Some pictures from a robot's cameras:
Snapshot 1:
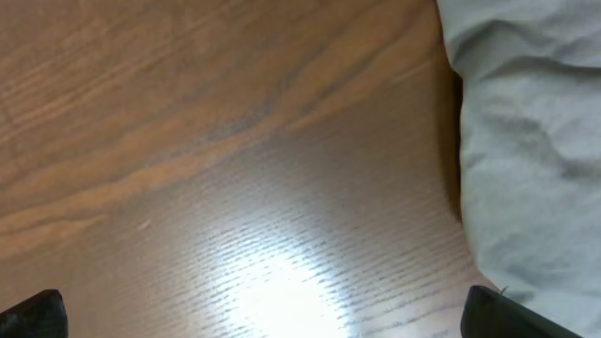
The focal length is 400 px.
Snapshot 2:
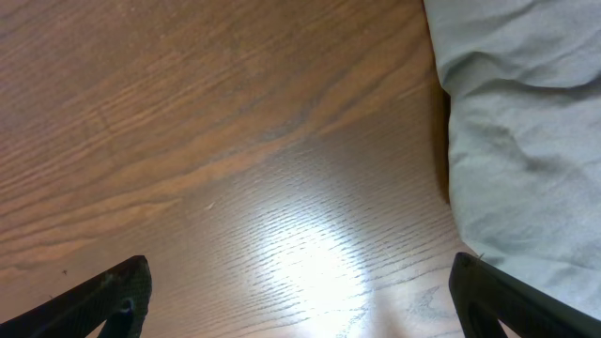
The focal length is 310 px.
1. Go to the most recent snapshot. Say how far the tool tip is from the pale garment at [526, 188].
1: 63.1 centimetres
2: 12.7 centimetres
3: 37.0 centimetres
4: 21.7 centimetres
4
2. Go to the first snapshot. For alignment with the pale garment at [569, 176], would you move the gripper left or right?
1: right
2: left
1
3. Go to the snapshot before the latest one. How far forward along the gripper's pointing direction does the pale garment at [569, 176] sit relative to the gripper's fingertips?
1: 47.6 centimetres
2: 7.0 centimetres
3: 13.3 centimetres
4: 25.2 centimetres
3
